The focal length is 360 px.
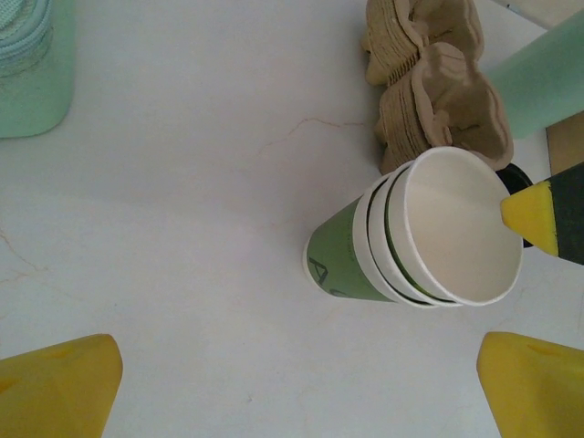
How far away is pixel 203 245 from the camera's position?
10.83 inches

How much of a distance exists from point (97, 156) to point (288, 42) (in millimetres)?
214

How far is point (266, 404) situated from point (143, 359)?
0.316ft

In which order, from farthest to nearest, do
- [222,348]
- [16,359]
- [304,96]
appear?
[304,96] > [222,348] > [16,359]

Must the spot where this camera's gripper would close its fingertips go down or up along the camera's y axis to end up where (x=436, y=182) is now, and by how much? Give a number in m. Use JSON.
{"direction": "up", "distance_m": 0.056}

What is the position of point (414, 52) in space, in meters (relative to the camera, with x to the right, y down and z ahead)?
(0.108, -0.147, 0.316)

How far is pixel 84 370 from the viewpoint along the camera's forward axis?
0.264ft

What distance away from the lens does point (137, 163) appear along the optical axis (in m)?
0.269

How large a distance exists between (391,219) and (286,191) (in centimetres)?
15.2

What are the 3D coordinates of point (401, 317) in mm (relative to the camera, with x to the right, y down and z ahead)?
(102, 92, 335)

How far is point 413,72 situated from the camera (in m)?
0.298

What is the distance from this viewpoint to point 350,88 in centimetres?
37.7

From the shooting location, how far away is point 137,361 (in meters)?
0.239

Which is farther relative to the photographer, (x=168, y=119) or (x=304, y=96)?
(x=304, y=96)

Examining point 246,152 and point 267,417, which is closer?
point 267,417

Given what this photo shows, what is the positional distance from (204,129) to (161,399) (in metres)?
0.205

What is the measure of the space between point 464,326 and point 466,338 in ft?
0.038

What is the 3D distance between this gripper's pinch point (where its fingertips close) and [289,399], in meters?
0.209

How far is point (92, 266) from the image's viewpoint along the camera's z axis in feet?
0.790

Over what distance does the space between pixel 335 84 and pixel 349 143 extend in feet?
0.216

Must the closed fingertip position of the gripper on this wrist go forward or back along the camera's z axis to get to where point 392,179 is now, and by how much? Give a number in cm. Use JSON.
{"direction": "forward", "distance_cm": 9.5}

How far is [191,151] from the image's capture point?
0.289 meters

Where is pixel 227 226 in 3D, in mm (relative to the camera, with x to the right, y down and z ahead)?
(-52, 7, 287)

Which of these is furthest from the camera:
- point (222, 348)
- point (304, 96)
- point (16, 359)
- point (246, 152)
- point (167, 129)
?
point (304, 96)

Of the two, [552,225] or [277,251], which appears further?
[277,251]

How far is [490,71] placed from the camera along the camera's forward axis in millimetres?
475

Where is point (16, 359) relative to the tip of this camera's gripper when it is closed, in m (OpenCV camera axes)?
(-0.061, -0.004, -0.016)
